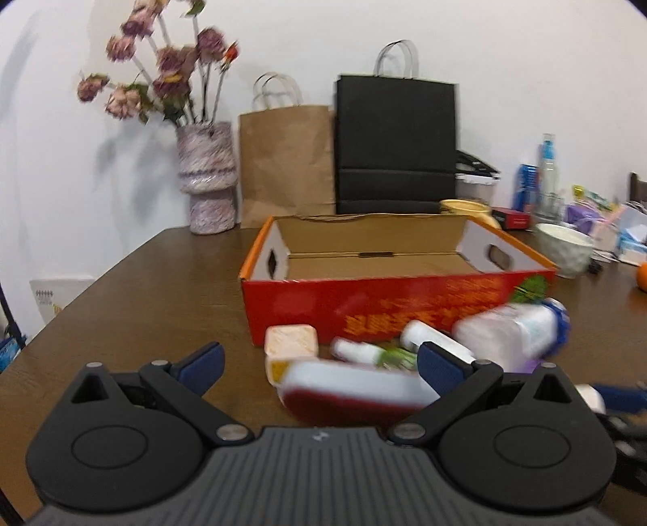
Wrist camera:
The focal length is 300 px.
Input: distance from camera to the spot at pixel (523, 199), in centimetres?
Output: Approximately 66.5 centimetres
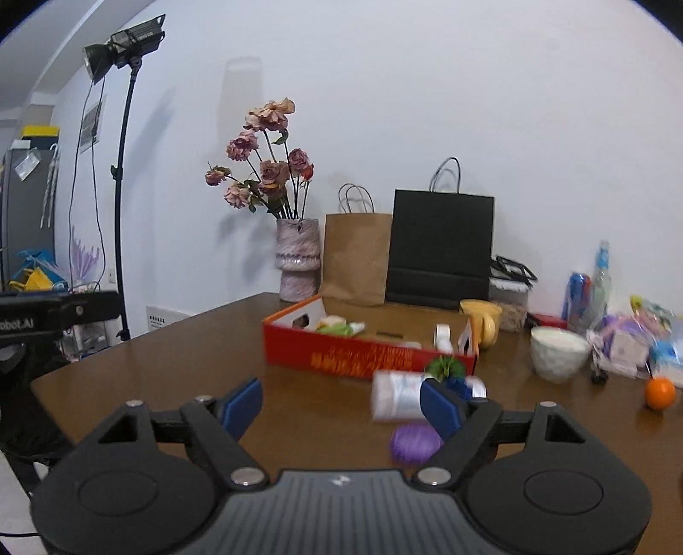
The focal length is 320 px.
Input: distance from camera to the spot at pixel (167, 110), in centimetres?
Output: Approximately 108.8 centimetres
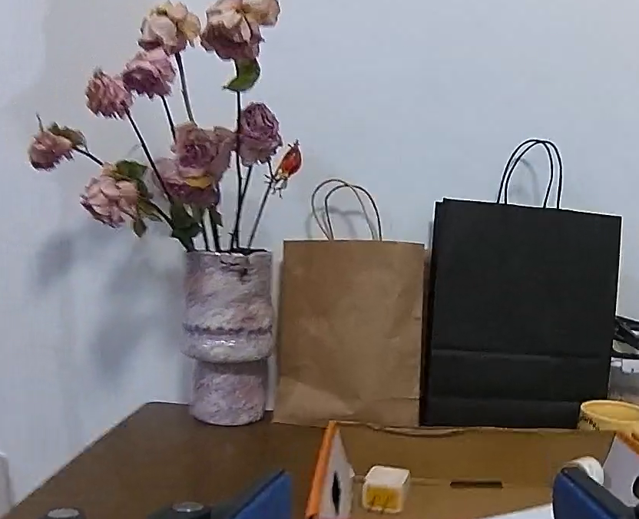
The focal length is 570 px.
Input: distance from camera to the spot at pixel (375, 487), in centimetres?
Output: Approximately 52.2 centimetres
